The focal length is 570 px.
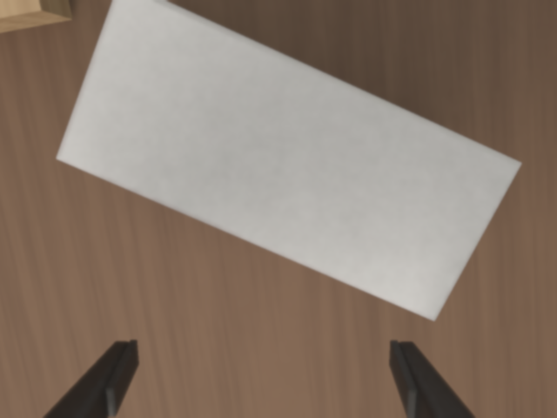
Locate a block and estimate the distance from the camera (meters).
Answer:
(283, 155), 0.131 meters

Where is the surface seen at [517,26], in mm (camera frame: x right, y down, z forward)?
(76, -58, 186)

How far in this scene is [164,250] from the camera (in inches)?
7.94

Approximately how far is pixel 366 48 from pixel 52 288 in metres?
0.138

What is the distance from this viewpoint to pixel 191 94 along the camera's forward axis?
128mm

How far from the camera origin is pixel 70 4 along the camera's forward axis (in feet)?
0.600

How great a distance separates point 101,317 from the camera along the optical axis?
0.207 metres

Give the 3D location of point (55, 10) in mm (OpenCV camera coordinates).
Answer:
(-67, -59, 169)

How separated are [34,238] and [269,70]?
0.391 feet

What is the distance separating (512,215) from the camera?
200mm

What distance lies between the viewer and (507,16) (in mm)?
185

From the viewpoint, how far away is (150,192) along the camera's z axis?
5.24 inches

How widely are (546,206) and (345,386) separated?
0.096 m

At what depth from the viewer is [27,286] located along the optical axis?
204 mm

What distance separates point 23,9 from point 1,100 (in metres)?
0.043
